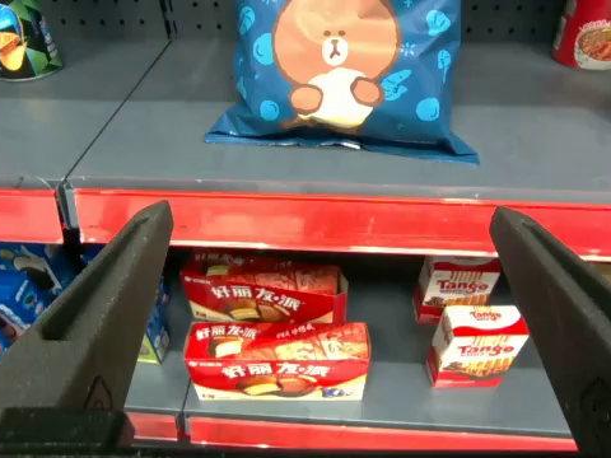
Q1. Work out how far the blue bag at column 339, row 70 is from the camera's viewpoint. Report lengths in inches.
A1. Roughly 11.9 inches.

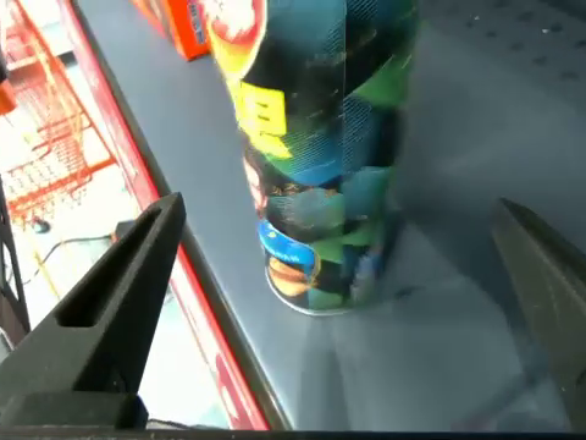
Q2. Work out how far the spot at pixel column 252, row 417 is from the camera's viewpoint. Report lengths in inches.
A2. Roughly 7.9 inches.

